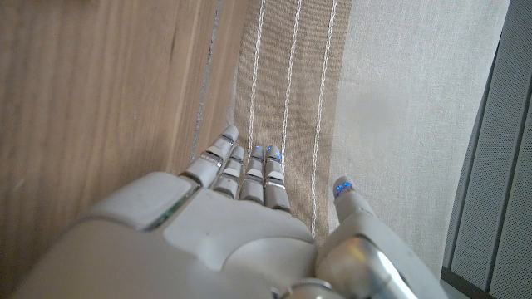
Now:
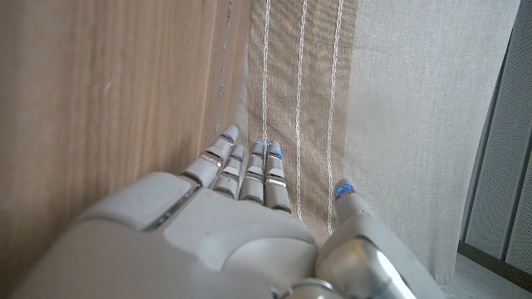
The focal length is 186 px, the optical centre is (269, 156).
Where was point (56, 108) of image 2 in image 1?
out of view
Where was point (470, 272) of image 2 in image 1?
out of view
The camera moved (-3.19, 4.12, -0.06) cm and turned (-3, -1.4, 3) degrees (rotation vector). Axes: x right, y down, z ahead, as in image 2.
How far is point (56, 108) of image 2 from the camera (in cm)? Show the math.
Same point in image 1: out of view, so can't triangulate
Depth by eye ≈ 6.4 cm
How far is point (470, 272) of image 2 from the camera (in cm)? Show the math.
Same point in image 1: out of view, so can't triangulate
Depth by eye ≈ 98.7 cm
